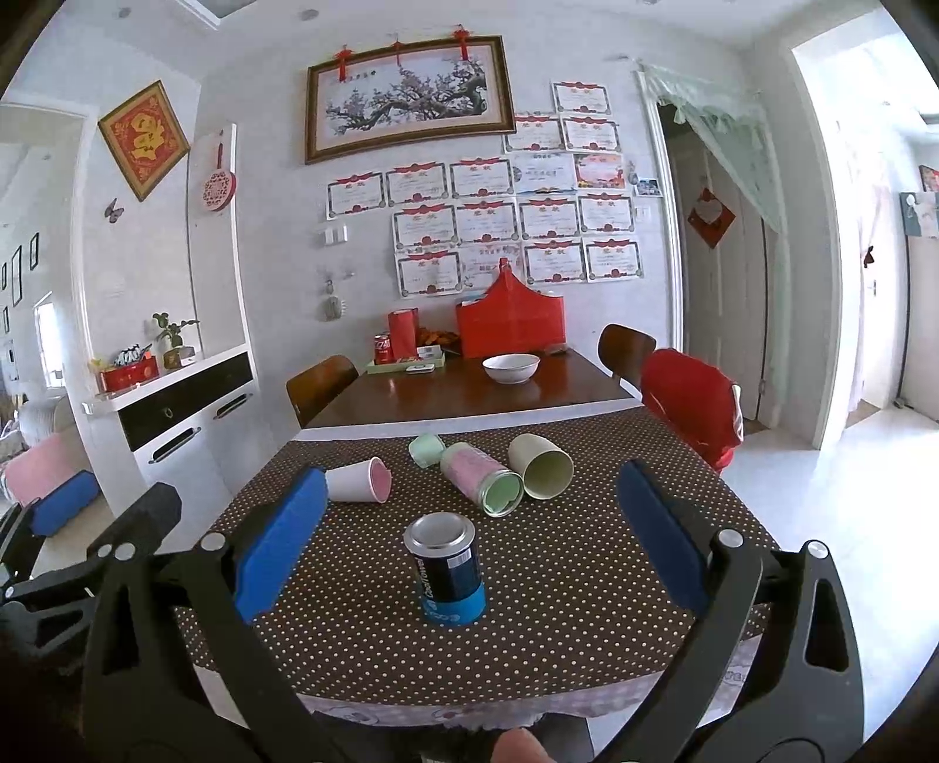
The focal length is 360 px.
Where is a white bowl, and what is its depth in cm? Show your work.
Position in the image: (506, 369)
Edges: (484, 369), (536, 369)
Apparent size = 536 - 484 = 52 px
Real size ≈ 15.0 cm
Depth = focal length × real size / apparent size = 360 × 15.0 / 52 = 103.8 cm
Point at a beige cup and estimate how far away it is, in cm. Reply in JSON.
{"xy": [546, 470], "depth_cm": 51.8}
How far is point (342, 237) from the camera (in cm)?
149.5
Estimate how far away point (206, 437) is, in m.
1.198
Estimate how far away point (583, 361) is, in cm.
118.2
